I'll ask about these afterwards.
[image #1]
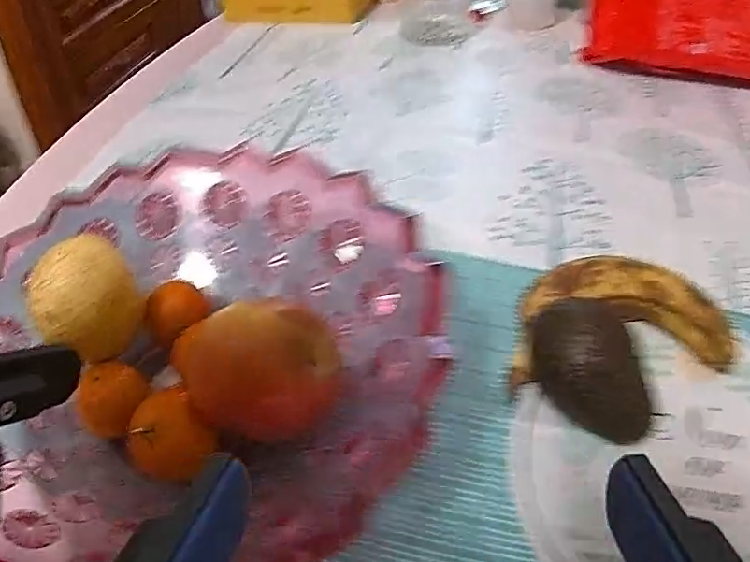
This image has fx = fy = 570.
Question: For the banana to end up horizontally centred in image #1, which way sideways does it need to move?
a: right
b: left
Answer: b

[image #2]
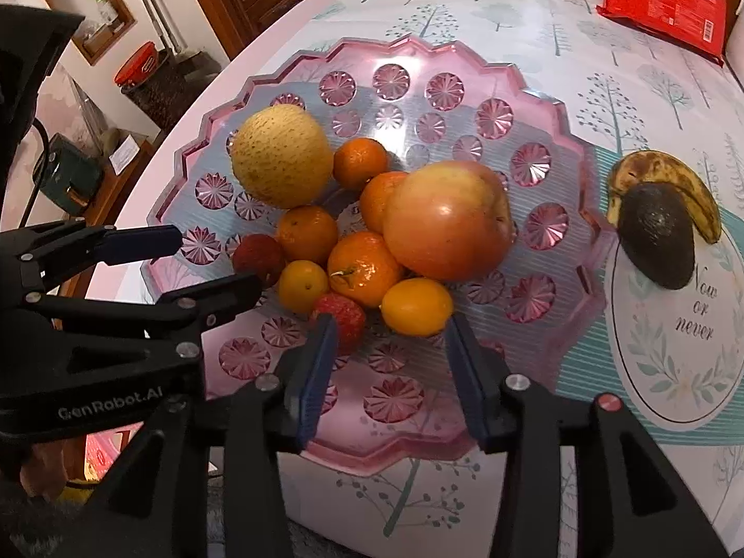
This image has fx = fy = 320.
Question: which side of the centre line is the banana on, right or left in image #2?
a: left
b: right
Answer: b

